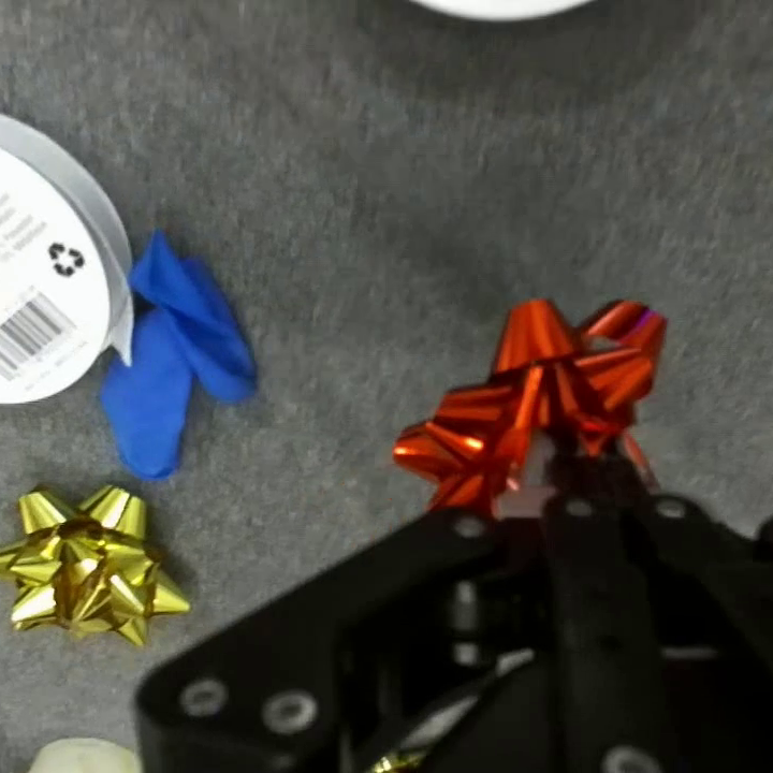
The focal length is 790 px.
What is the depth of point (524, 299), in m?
0.233
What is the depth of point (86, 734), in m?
0.347
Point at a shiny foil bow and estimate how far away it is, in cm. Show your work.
Pixel: (83, 567)
Opposite edges: (43, 488), (105, 630)
Size in the image = √((105 - 43)² + (630 - 488)²) = 155 px
Physical size ≈ 5.6 cm
Depth = focal length × physical size / size in the image = 790 × 5.6 / 155 = 28.5 cm
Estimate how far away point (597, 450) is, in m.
0.153
